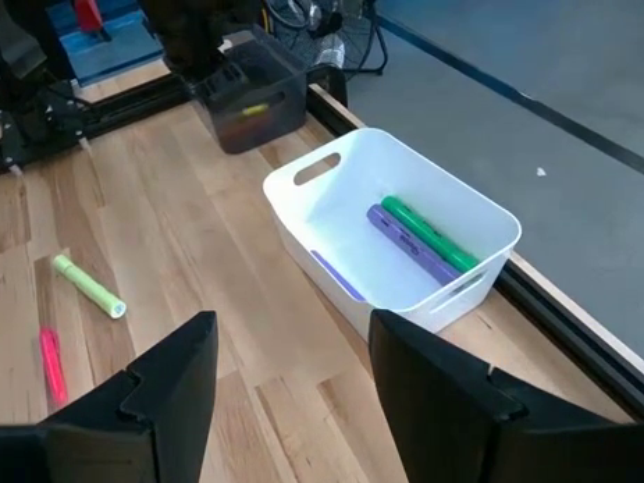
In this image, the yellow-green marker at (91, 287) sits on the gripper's left.
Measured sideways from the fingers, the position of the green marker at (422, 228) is 5.8 inches to the right.
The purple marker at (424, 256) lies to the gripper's right.
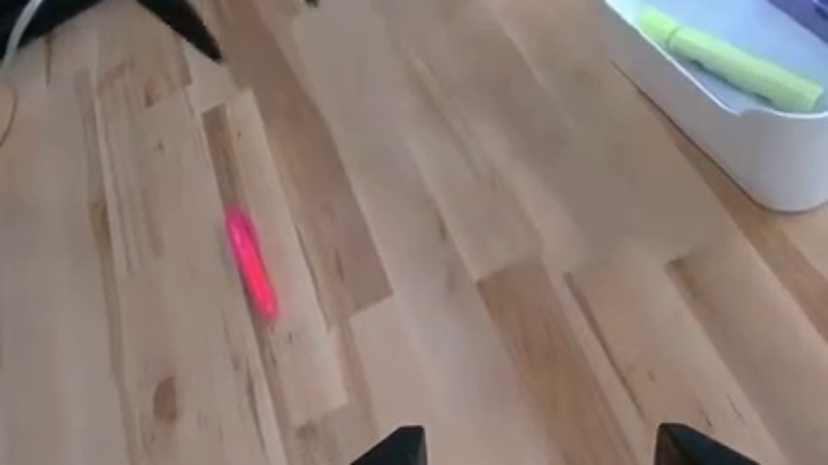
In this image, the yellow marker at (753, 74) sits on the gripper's right.
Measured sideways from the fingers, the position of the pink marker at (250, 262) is 6.2 inches to the left.
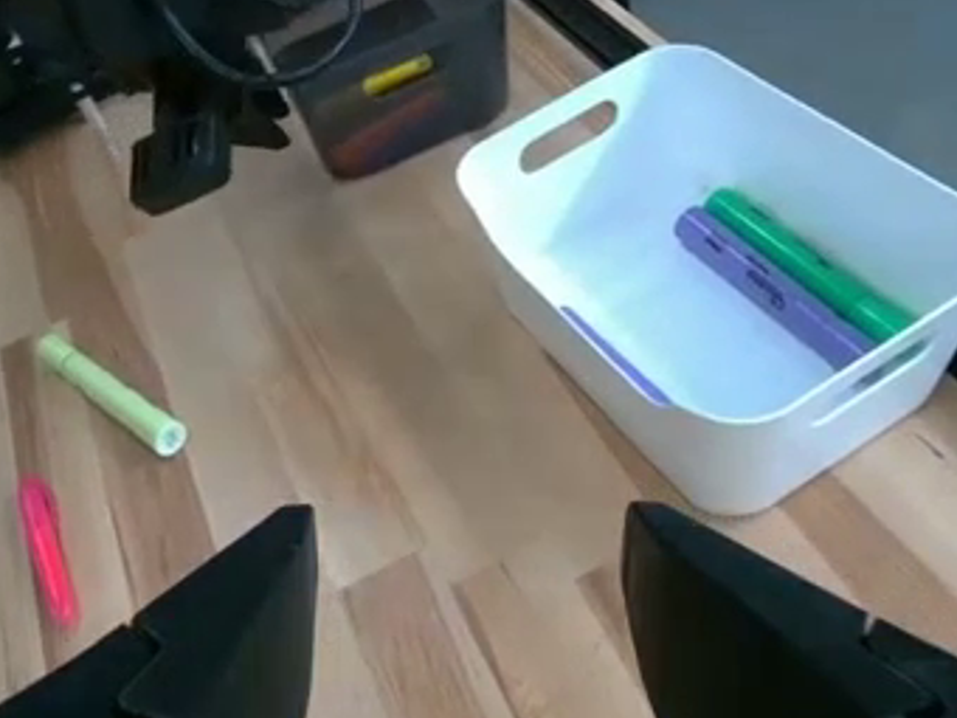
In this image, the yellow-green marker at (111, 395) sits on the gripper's left.
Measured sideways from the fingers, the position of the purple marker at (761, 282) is 6.2 inches to the right.
